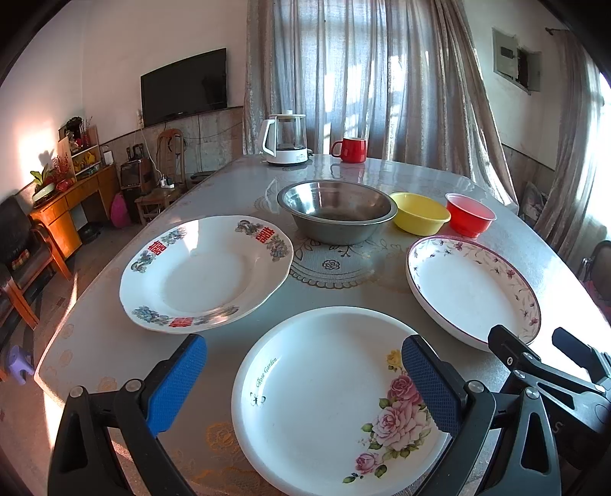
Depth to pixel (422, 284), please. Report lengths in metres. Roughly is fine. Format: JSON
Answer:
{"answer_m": 0.25}
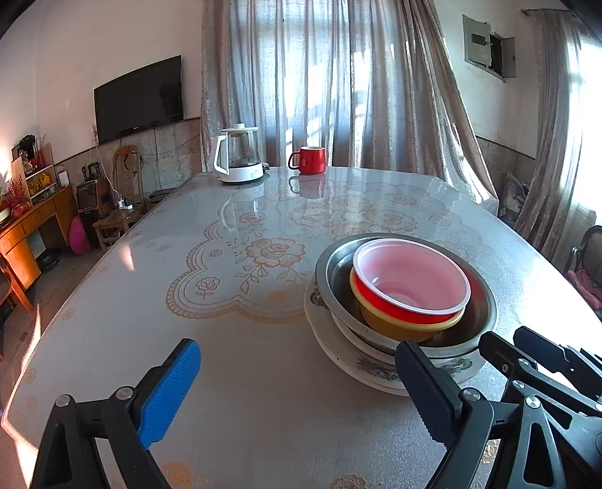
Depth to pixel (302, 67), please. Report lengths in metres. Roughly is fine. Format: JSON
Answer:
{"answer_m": 1.51}
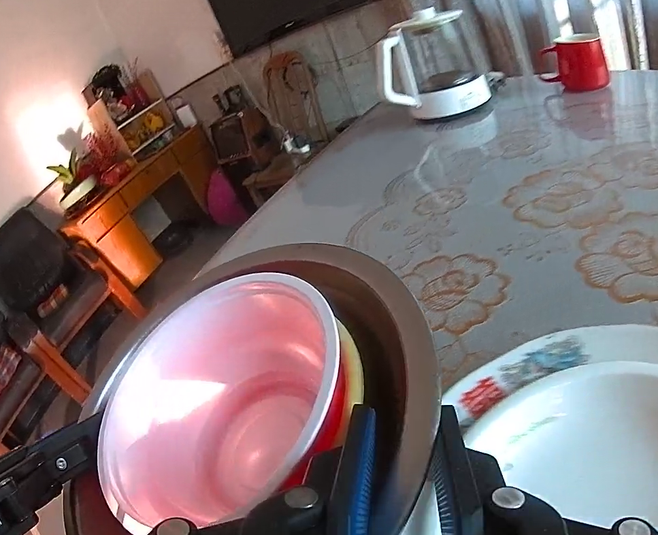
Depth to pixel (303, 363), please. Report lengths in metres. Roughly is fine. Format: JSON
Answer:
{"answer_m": 0.17}
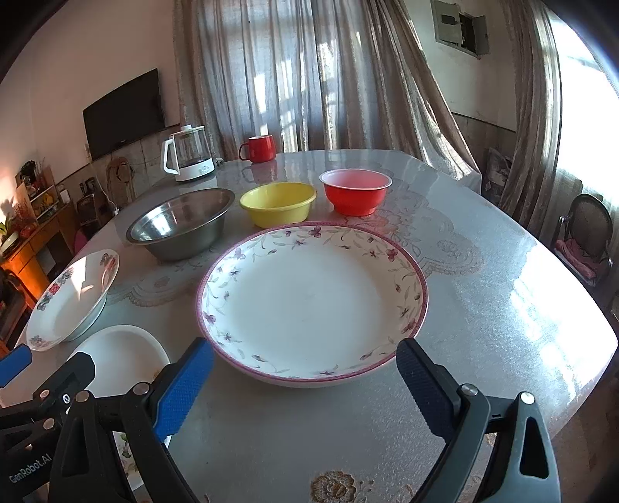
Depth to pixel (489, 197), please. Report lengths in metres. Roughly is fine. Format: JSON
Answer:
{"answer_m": 1.82}
